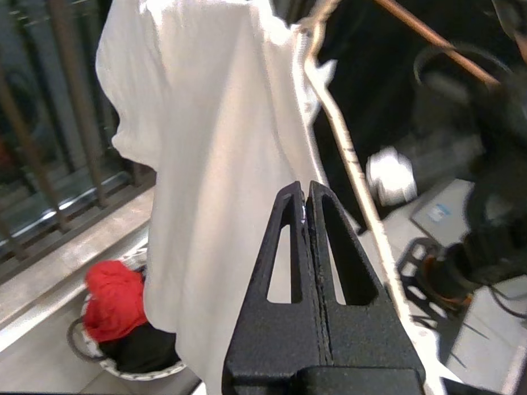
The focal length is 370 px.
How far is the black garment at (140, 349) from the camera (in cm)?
94.6
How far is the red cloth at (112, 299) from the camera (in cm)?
96.0
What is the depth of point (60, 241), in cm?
105.6
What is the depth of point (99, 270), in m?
0.98
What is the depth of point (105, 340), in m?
0.96
